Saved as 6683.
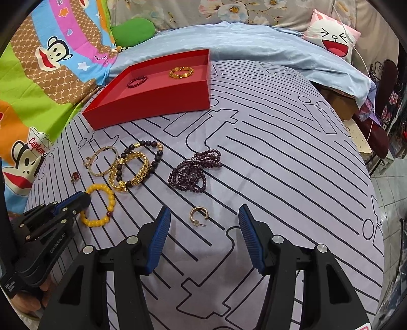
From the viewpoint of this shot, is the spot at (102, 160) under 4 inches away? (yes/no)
no
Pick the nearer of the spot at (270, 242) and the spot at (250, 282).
spot at (270, 242)
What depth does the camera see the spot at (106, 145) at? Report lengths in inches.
8.8
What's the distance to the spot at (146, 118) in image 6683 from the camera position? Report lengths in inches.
9.6
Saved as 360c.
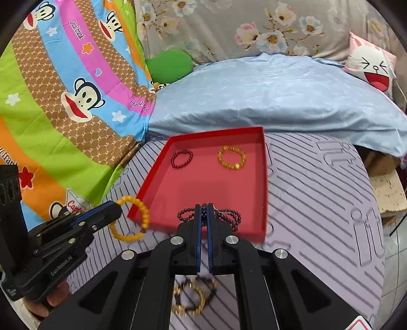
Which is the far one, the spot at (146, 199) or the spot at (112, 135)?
spot at (112, 135)
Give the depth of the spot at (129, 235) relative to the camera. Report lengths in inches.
11.4
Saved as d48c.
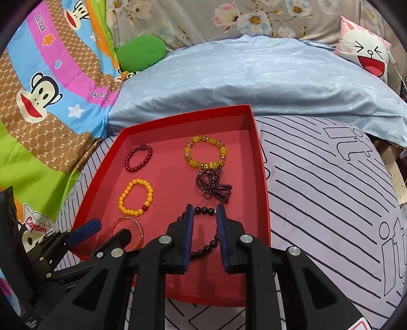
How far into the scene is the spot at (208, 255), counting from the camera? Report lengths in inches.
5.7
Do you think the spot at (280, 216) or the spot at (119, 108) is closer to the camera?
spot at (280, 216)
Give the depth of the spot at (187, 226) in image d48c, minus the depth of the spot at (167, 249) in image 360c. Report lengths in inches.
0.9
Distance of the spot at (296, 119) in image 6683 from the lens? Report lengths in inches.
7.8
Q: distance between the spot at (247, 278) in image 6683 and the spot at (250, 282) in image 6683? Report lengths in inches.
0.2
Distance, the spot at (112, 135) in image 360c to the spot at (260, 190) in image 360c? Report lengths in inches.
21.2
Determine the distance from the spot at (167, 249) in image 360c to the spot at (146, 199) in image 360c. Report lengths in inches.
10.6
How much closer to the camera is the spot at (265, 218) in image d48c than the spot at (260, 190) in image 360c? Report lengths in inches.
6.0
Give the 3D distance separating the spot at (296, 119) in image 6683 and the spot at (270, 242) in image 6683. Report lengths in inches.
7.8
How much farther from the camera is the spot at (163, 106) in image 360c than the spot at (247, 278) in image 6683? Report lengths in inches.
20.6
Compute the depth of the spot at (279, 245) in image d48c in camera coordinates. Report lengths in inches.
5.2
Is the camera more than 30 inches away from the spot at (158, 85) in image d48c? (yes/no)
no
